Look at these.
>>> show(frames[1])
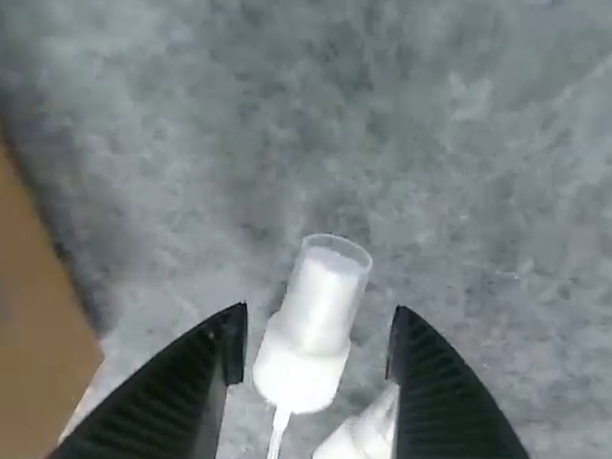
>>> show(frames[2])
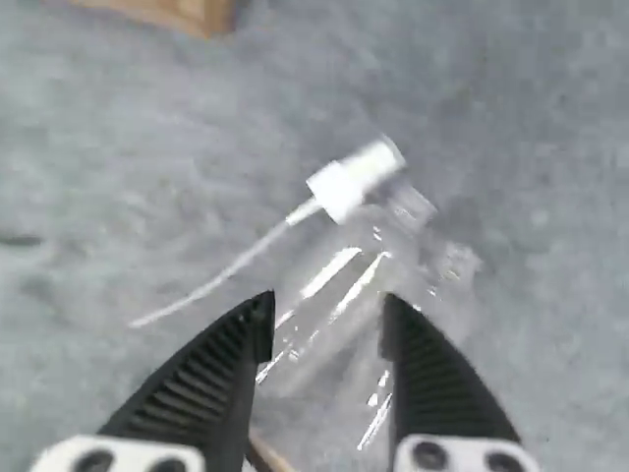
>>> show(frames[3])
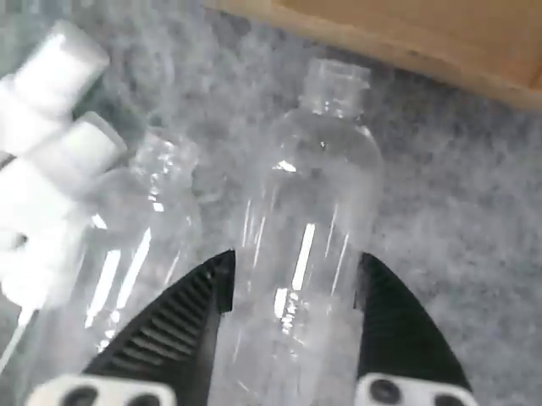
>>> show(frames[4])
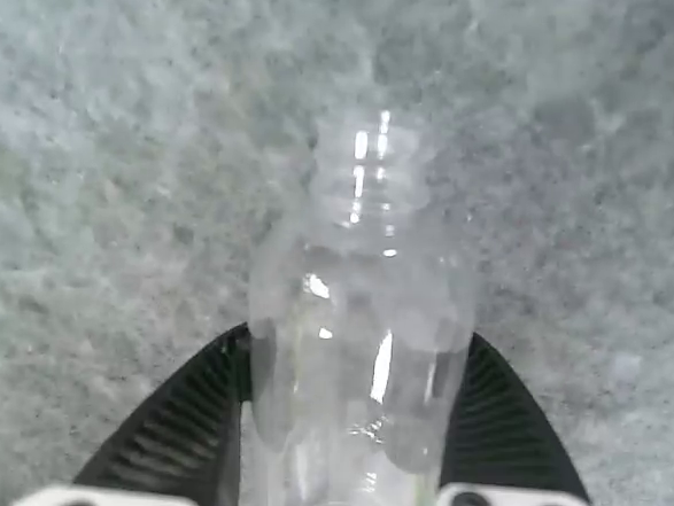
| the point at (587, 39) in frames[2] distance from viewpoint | 199 mm. |
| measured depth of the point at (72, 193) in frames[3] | 144 mm. |
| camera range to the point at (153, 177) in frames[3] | 146 mm. |
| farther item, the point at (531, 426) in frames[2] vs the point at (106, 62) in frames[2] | The point at (531, 426) in frames[2]. |
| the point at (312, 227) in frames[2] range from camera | 220 mm. |
